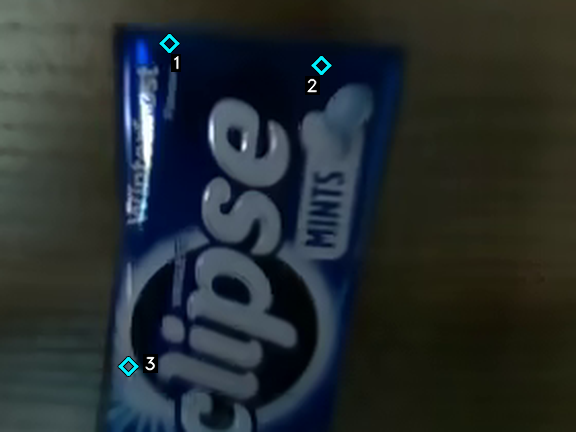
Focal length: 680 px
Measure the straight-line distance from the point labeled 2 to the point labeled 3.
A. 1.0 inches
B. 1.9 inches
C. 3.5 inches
B. 1.9 inches
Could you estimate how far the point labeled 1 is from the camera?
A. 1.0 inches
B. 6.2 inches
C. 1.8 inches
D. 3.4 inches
D. 3.4 inches
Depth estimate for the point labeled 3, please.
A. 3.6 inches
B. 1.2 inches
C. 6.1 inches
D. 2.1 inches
A. 3.6 inches
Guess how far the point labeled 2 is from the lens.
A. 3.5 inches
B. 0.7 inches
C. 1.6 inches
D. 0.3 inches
A. 3.5 inches
